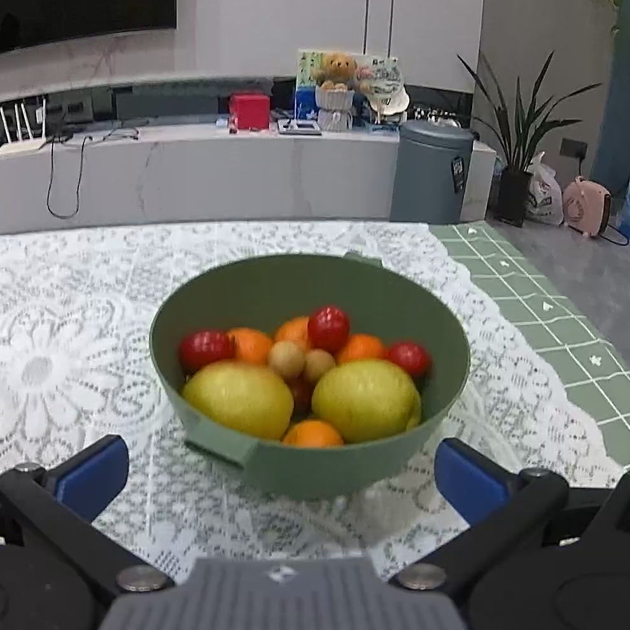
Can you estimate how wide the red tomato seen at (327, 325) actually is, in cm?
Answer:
~2.9cm
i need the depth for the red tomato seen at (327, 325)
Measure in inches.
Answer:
~13.1in
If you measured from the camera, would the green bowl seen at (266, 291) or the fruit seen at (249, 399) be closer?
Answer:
the fruit
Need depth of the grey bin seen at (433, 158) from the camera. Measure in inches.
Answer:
~54.0in
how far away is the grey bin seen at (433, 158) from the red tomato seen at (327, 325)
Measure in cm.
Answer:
~124.5cm
